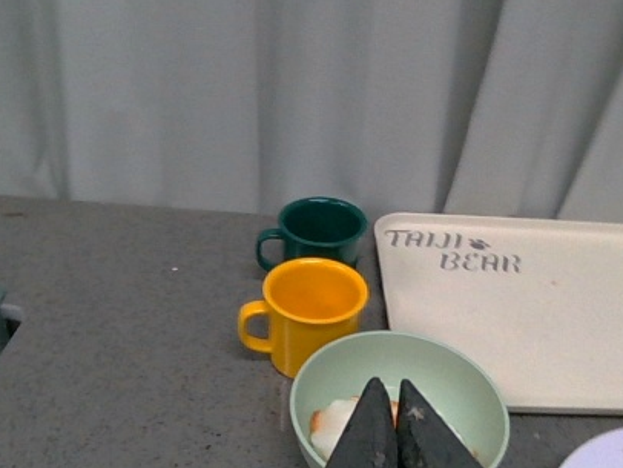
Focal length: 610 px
From where the picture was taken, the pale green bowl @ (450, 376) is about 417 mm away.
The image puts the surface at (597, 75) at a depth of 600 mm.
Along the camera's viewing axis, the surface at (103, 395) is 443 mm out.
Of the surface at (349, 439) and the surface at (63, 263), the more distant from the viewpoint is the surface at (63, 263).
Of the two, the surface at (514, 154) and the surface at (435, 384), the farther is the surface at (514, 154).
Straight-line distance, the pale green bowl @ (450, 376) to the surface at (435, 384): 13 mm.
